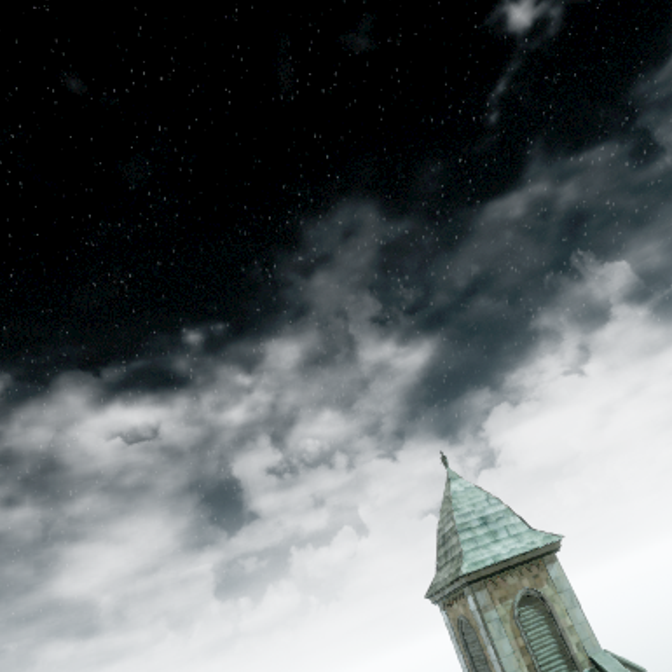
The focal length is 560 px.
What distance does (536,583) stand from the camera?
998 inches

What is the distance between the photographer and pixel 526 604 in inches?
977

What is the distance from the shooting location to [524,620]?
2434 centimetres

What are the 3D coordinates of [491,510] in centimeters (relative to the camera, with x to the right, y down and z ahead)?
(809, 1067, 2801)

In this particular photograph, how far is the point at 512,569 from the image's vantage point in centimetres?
2554

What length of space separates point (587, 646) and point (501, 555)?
205 inches

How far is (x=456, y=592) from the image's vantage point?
26.1 m

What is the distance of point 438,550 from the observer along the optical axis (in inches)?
1161

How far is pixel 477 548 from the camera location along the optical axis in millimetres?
26235

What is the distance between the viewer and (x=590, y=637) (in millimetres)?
24187

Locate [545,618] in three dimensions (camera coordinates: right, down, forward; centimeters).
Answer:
(965, 1444, 2455)

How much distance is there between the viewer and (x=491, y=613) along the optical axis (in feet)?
79.8

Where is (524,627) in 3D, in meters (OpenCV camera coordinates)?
(8.55, 14.58, 24.18)
